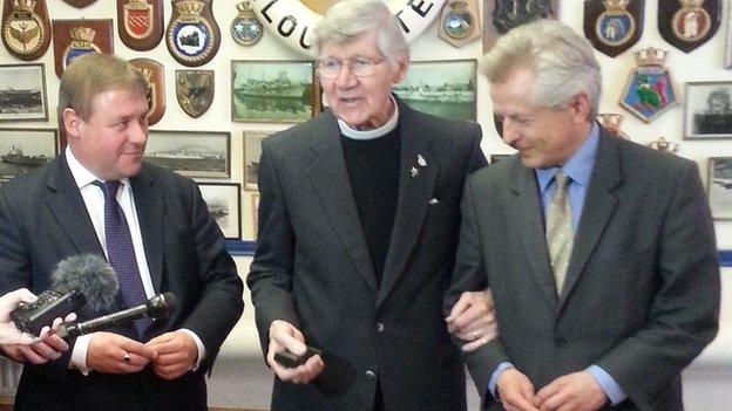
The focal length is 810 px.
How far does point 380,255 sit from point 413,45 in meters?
1.33

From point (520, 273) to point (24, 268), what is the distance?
3.79 ft

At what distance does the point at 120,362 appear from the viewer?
1849 mm

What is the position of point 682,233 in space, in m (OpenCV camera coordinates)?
(0.60, 0.05, 1.53)

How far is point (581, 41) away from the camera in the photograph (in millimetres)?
1575

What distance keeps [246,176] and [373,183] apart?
56.9 inches

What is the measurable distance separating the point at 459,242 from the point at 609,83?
1387mm

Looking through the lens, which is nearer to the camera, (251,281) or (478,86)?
(251,281)

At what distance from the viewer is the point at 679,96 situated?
113 inches

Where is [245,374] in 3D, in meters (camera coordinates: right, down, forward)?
(-0.51, 0.71, 3.42)

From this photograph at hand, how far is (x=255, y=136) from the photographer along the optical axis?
10.4 ft

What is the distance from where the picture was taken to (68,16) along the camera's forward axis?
3.25m

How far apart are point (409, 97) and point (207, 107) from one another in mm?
810

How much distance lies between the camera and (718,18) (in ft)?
9.14

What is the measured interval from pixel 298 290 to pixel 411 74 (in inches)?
51.9

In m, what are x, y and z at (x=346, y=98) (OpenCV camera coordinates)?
(-0.04, -0.23, 1.79)

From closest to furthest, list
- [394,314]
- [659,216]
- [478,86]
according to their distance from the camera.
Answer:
[659,216] → [394,314] → [478,86]

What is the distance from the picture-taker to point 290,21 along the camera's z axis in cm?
295

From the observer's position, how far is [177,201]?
208cm

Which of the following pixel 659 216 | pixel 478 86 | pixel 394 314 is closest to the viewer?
pixel 659 216

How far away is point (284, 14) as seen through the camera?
2.95 metres

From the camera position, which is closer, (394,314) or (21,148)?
(394,314)
